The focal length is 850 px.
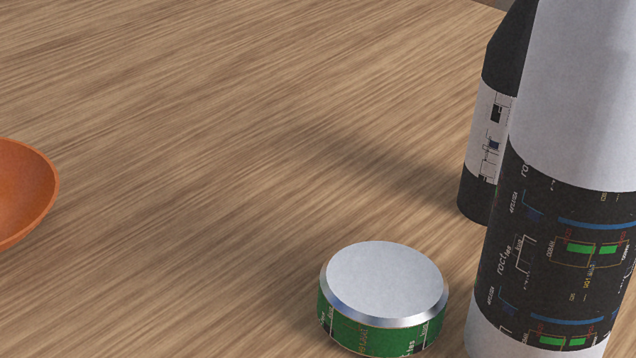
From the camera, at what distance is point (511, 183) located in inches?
18.59

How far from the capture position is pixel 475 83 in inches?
34.38

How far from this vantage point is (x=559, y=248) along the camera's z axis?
0.463 metres

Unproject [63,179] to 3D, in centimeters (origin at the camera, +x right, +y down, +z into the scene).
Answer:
(-20.4, 0.0, 68.1)

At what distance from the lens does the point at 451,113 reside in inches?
32.17

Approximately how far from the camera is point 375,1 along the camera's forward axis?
1.037 m

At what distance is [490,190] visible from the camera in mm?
650

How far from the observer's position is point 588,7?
40.3cm

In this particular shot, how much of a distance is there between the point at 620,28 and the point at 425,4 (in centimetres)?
66.1

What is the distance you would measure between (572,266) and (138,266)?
0.298m

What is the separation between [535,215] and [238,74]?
17.93 inches

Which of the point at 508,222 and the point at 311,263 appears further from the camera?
the point at 311,263

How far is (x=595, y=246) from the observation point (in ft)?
1.501

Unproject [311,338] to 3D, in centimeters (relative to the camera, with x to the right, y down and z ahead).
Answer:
(-0.4, 10.4, 55.2)

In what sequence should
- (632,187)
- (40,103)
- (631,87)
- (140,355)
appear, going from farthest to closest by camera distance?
1. (40,103)
2. (140,355)
3. (632,187)
4. (631,87)

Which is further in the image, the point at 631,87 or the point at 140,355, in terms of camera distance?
the point at 140,355
